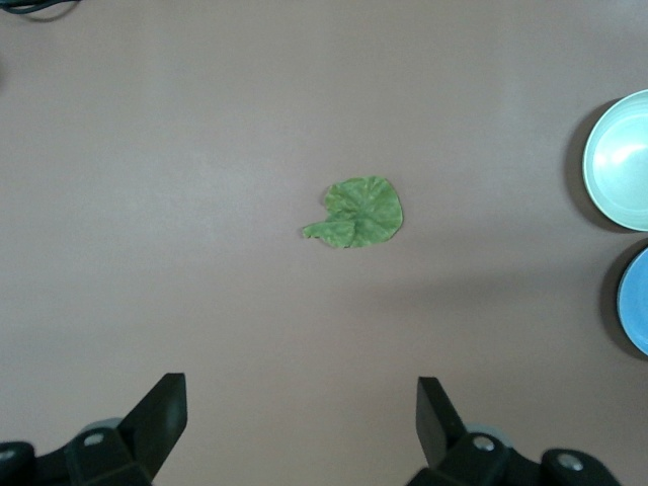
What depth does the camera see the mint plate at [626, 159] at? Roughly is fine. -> 56 cm.
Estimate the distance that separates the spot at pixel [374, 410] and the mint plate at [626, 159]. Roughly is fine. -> 52 cm.
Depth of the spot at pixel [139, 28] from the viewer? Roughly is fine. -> 57 cm.
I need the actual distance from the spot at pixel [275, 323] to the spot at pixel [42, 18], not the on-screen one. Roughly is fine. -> 57 cm.
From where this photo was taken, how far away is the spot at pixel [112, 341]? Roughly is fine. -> 61 cm.
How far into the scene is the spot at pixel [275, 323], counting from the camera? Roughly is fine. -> 60 cm.
